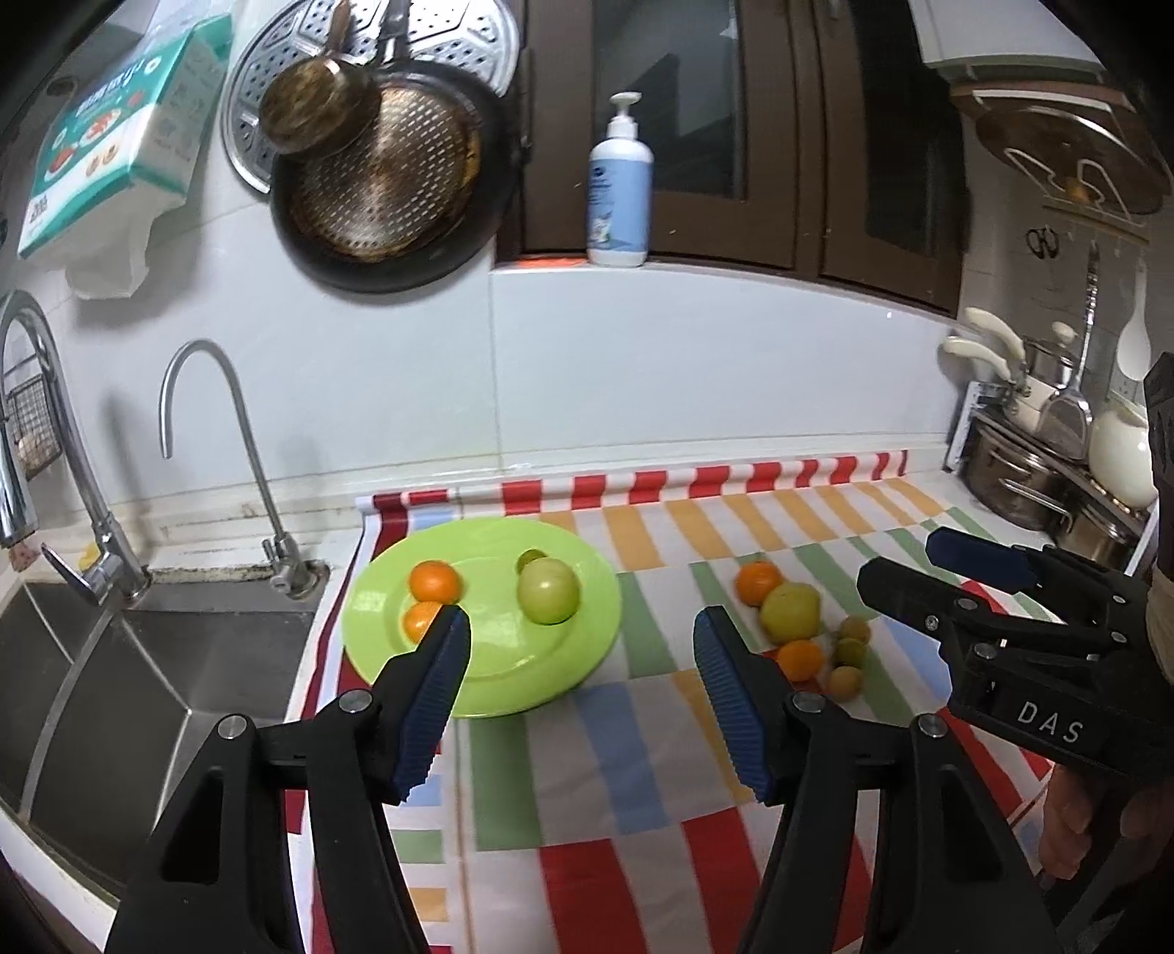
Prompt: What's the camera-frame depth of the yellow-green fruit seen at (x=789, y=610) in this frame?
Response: The depth is 29.5 centimeters.

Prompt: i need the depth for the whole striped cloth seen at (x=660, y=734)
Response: It's roughly 25.2 centimeters from the lens.

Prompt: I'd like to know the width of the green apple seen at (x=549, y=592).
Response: Somewhere near 4.6 centimeters.

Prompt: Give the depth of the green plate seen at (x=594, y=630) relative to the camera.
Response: The depth is 31.4 centimeters.

